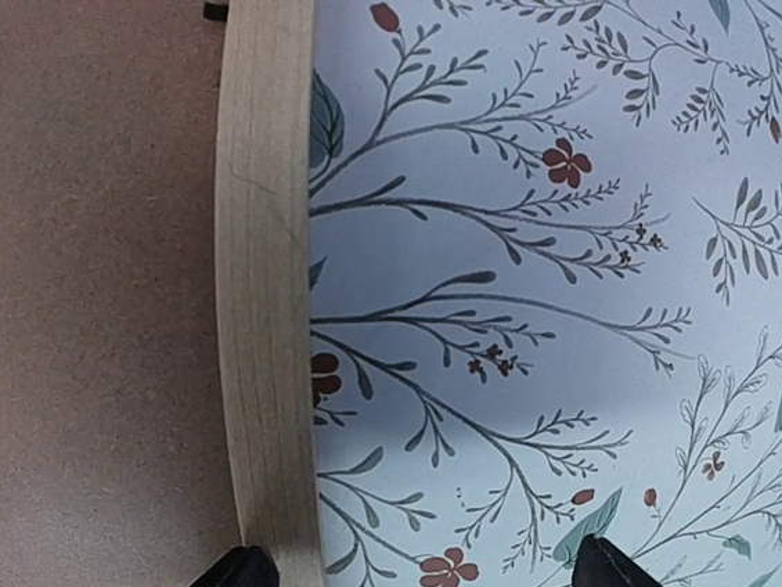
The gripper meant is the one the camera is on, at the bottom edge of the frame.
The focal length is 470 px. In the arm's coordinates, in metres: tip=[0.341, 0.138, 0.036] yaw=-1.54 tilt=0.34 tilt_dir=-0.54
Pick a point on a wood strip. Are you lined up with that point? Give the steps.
Wood strip: pixel (263, 298)
Spot straight below the gripper: (394, 499)
Gap right in the picture ≈ -0.028 m
Gap up in the picture ≈ 0.059 m
Picture right, in the arm's axes = (cos(yaw), sin(yaw)) = (cos(-1.54), sin(-1.54)) = (0.031, -1.000)
Picture up, in the arm's axes = (-sin(yaw), cos(yaw)) = (1.000, 0.031)
Move = gap right × picture right + gap up × picture up = -0.028 × (0.031, -1.000) + 0.059 × (1.000, 0.031) = (0.058, 0.030) m
Goal = tip + move = (0.341, 0.138) + (0.058, 0.030) = (0.399, 0.168) m
Length of the move = √(0.058² + 0.030²) = 0.065 m
Lined up (within 0.02 m)? 0.065 ≥ 0.02, so no
